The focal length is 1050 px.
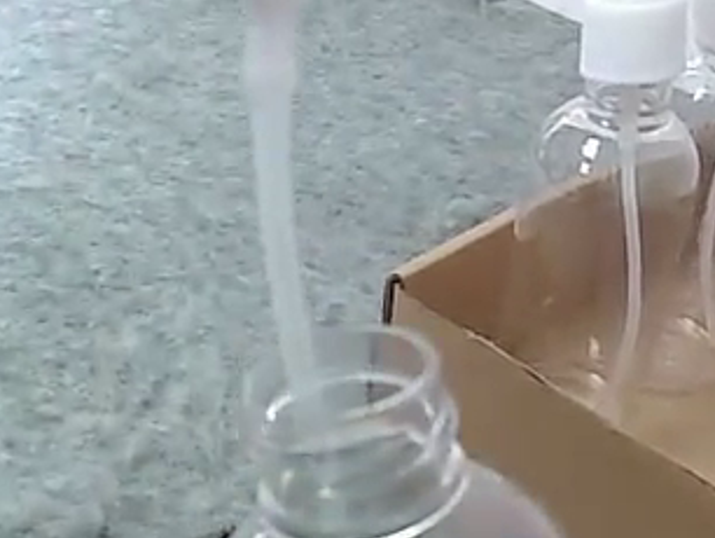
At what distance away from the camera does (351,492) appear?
0.104m

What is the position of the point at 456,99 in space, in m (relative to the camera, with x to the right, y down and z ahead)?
(0.043, -0.073, 0.464)

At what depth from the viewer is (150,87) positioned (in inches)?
17.90

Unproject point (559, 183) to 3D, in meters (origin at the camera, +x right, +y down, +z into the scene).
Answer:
(0.053, -0.022, 0.275)

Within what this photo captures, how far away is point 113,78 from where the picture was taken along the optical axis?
0.458 meters

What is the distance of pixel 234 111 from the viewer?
0.444m

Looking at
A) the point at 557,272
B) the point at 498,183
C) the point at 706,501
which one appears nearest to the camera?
the point at 706,501

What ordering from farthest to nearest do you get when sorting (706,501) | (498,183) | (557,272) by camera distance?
(498,183) → (557,272) → (706,501)

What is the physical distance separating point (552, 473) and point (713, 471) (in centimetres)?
6.6

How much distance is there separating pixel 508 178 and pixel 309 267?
0.324 ft

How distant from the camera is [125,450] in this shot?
285 mm

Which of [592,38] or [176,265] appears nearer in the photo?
[592,38]

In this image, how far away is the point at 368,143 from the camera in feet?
1.406

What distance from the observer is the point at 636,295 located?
29.7 centimetres

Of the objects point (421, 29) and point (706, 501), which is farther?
point (421, 29)

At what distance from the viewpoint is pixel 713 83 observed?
0.890 ft

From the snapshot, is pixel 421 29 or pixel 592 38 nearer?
pixel 592 38

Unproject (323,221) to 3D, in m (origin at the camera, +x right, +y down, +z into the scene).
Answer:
(-0.012, -0.017, 0.382)

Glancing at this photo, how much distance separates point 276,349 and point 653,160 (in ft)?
0.418

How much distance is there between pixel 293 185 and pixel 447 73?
0.120 m

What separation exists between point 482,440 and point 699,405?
83 millimetres

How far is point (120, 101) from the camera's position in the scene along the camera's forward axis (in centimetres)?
44.3

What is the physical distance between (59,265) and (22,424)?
0.075 meters
